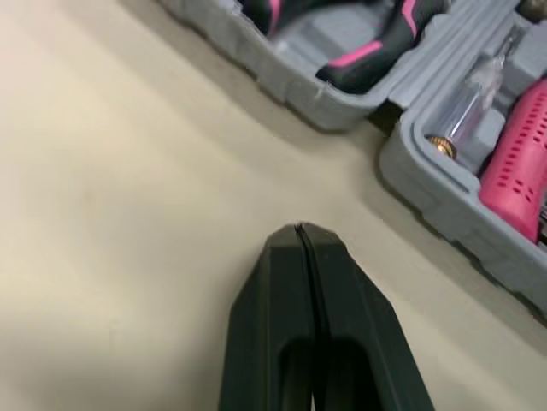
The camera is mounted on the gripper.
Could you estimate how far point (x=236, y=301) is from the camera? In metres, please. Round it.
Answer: 0.07 m
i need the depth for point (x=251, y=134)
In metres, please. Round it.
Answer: 0.11 m
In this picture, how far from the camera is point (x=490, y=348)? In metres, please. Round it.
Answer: 0.10 m
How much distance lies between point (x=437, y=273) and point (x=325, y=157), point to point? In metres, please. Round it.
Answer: 0.05 m
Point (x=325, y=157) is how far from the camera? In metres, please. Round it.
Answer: 0.12 m
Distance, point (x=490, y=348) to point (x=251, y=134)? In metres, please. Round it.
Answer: 0.10 m
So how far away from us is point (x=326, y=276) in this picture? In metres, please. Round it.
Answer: 0.07 m
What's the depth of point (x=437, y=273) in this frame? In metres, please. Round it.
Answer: 0.11 m
